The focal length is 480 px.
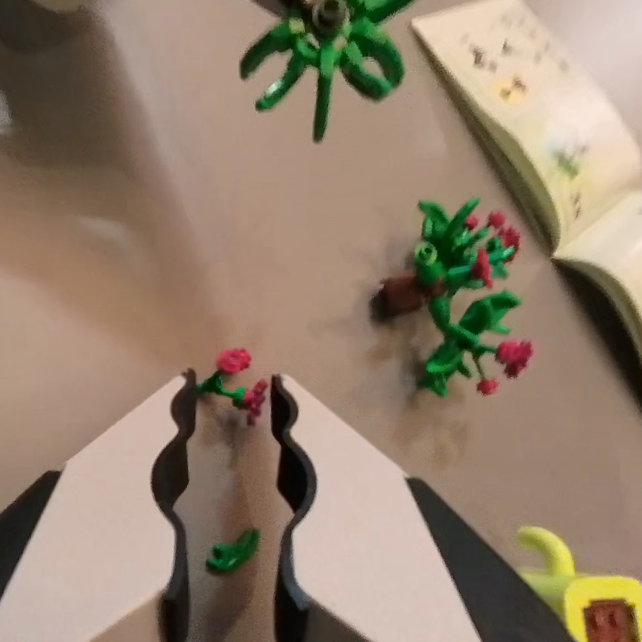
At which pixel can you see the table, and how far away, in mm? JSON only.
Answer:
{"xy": [35, 251], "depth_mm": 140}

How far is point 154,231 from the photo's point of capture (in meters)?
0.165

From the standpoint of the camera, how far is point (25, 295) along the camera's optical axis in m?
0.133

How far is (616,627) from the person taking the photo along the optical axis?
153mm

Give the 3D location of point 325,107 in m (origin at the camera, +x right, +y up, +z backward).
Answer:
(-0.002, 0.048, -0.129)

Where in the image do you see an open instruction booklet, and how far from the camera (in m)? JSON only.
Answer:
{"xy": [630, 245], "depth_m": 0.294}

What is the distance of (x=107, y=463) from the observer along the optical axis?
86mm

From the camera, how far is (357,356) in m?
0.193

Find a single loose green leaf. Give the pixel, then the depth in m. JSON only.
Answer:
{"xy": [233, 551], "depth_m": 0.134}

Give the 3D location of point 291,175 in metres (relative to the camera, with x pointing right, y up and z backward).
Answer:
(-0.016, 0.055, -0.208)

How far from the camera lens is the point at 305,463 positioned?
95 millimetres

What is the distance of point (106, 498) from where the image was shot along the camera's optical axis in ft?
0.252

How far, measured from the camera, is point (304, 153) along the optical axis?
0.711ft

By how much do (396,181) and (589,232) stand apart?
128 millimetres

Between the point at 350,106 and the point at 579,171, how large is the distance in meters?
0.131

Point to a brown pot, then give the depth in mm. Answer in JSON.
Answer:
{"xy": [404, 295], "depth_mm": 196}
